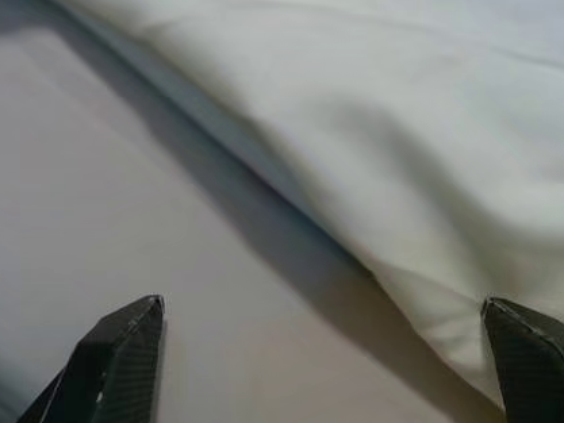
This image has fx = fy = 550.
(1) What's the range from the camera to the point at (43, 292)?
Solution: approximately 11.9 cm
(2) the depth at the point at (43, 200)?
Solution: approximately 13.1 cm
(3) At what distance from the camera does the point at (384, 356) appear?
Solution: approximately 12.4 cm
(4) Between the point at (43, 200) and the point at (384, 356), how far is it?
Solution: approximately 8.8 cm
